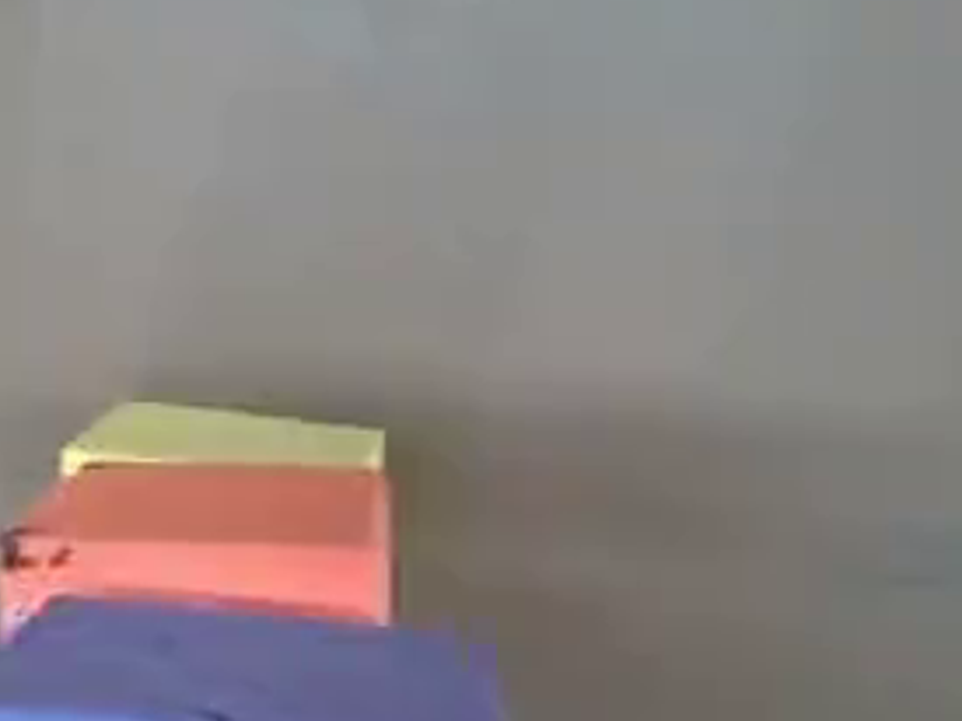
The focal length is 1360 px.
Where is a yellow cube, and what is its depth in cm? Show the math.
Position in the image: (141, 432)
Edges: (74, 439), (382, 435)
Size in the image = sqrt((382 - 74)^2 + (439 - 435)^2) = 308 px
Physical size: about 7.0 cm
Distance = focal length * physical size / size in the image = 1360 * 7.0 / 308 = 30.9 cm
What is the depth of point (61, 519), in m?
0.223
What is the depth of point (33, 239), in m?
0.317
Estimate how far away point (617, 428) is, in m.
0.313
